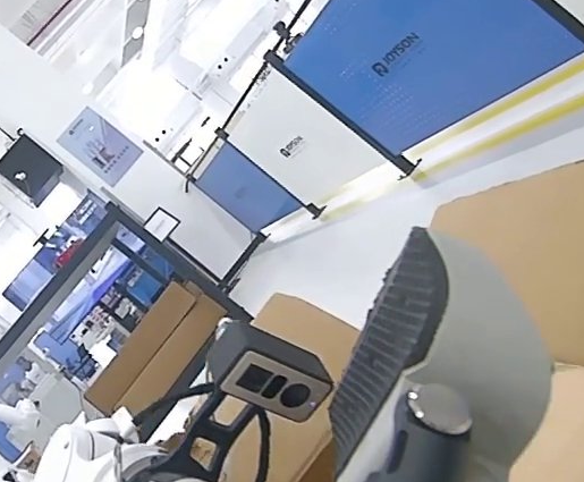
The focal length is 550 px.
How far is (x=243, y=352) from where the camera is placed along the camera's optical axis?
31.8 centimetres

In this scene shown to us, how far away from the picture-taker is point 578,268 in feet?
1.064

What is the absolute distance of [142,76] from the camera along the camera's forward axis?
542.0cm

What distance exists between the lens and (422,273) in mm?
97

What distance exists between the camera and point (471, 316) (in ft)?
0.291

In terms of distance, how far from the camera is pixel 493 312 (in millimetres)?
90

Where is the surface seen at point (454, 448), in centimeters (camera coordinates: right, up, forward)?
(2.0, -2.7, 7.7)

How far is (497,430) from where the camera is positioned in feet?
0.284

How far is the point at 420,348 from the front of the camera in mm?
89

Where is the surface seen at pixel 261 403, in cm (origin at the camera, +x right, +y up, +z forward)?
(-1.9, -9.8, 33.3)

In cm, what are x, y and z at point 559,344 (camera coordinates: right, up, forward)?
(13.1, -5.3, 31.6)

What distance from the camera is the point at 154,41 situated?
5488 millimetres
